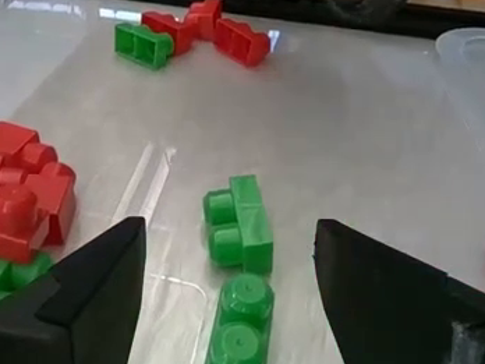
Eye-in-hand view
Prompt: What's the grasp width for the red block seen at 245,45 (meters)?
Response: About 0.041 m

Prompt: Tell me which of the two-stud green block seen at 239,229 and the red block seen at 245,45 is more distant from the lens.
Response: The red block

